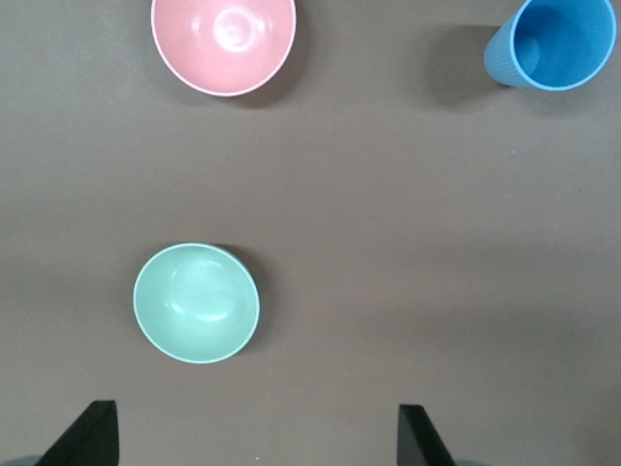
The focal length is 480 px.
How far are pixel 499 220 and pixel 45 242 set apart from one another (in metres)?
0.516

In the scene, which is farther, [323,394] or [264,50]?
[323,394]

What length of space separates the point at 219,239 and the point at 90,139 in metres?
0.179

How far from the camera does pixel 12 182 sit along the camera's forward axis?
0.531 meters

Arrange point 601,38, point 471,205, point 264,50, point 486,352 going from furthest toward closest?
point 486,352 → point 471,205 → point 264,50 → point 601,38

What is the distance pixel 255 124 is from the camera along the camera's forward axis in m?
0.513

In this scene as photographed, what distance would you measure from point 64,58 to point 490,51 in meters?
0.437

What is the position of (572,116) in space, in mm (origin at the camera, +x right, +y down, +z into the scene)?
(271, -121, 504)

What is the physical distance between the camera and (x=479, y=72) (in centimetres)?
49.7

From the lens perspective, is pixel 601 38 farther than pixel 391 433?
No

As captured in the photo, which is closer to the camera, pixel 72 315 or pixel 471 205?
pixel 471 205

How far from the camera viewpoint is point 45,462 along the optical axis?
4.37 inches

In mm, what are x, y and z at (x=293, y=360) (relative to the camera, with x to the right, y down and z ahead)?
(-20, 152, 569)

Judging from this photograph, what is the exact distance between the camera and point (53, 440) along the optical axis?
0.600 m

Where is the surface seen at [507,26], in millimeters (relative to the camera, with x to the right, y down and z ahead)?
(165, -173, 407)

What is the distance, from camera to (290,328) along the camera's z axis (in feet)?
1.838

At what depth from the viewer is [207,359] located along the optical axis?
1.709 ft

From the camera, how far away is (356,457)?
593 millimetres

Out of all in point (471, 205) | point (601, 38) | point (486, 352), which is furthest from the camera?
point (486, 352)

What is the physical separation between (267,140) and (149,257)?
0.193m

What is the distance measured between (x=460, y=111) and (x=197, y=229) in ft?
1.023

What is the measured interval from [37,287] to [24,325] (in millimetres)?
55

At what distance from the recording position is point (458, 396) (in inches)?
22.51
